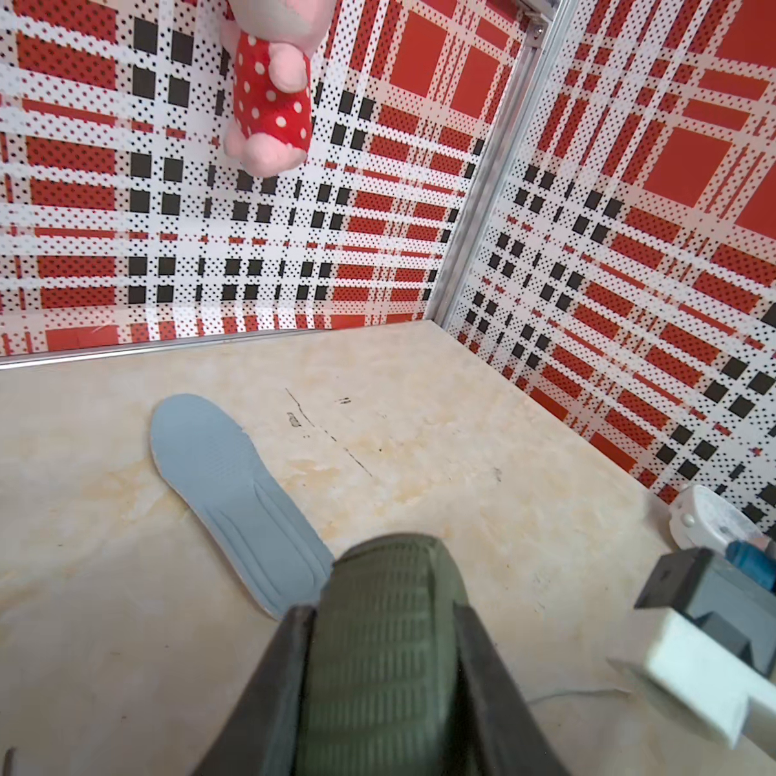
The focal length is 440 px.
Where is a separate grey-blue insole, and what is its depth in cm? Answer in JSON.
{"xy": [209, 464], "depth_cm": 37.0}
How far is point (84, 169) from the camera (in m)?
0.396
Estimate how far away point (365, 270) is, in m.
0.685
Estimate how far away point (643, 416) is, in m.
0.611
